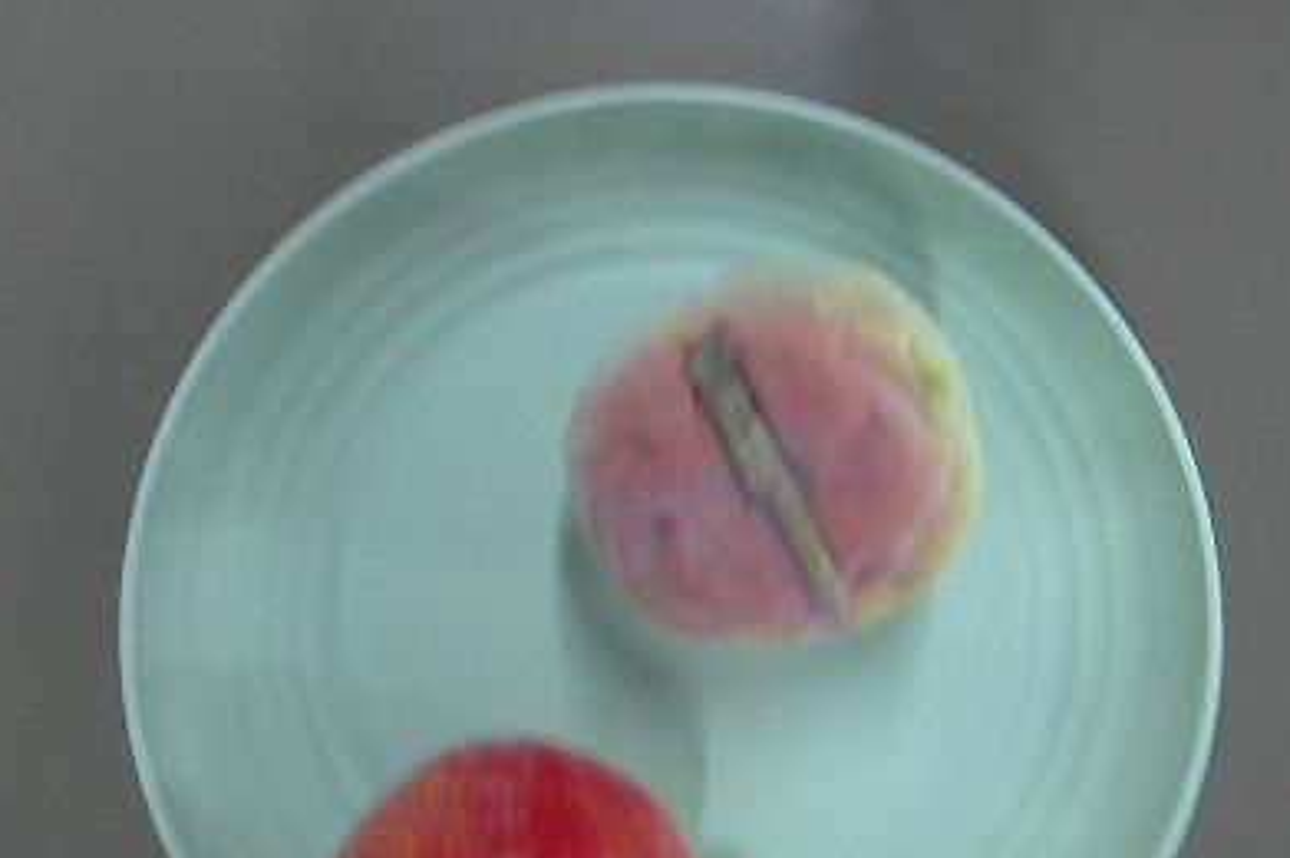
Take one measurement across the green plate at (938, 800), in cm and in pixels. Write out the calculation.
Real size ~ 22.7 cm
Opposite edges: (127, 565), (1212, 565)
Size in the image = 1212 - 127 = 1085 px
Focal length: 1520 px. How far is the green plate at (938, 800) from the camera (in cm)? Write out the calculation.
Distance from the camera = focal length * real size / size in the image = 1520 * 22.7 / 1085 = 31.8 cm
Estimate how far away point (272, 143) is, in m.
0.353
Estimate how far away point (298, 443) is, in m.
0.333
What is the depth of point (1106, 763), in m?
0.318
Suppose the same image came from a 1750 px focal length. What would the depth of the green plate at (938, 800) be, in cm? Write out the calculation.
Distance from the camera = focal length * real size / size in the image = 1750 * 22.7 / 1085 = 36.6 cm
